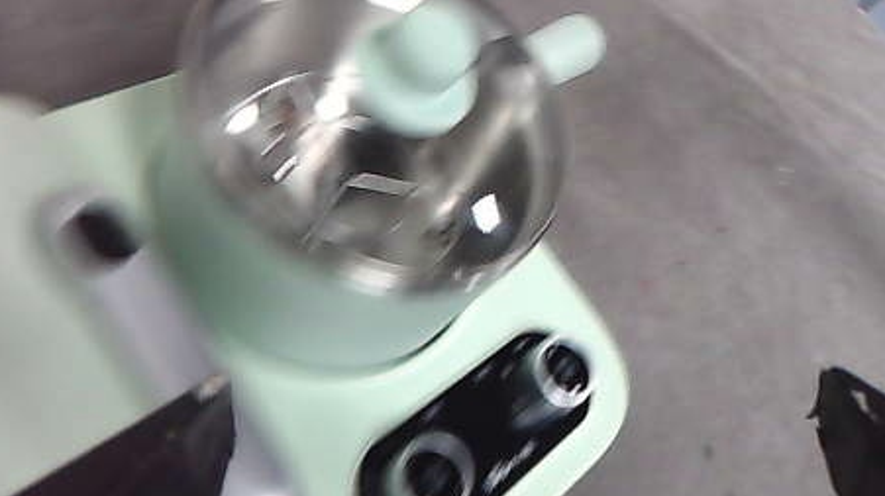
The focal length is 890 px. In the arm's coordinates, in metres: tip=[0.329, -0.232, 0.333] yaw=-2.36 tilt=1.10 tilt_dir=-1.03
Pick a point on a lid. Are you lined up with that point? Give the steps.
Lid: pixel (377, 118)
Where the gripper would land, going straight down: below the picture
Error right in the picture ≈ 0.001 m
Error up in the picture ≈ 0.176 m
Picture right, in the arm's axes = (cos(yaw), sin(yaw)) = (cos(-2.36), sin(-2.36)) = (-0.710, -0.704)
Picture up, in the arm's axes = (-sin(yaw), cos(yaw)) = (0.704, -0.710)
Move = error right · picture right + error up · picture up = 0.001 · (-0.710, -0.704) + 0.176 · (0.704, -0.710) = (0.123, -0.126) m
Target = tip + move = (0.329, -0.232) + (0.123, -0.126) = (0.452, -0.358) m
Distance to move = √(0.123² + (-0.126)²) = 0.176 m
Lined up (within 0.02 m)? 0.176 ≥ 0.02, so no
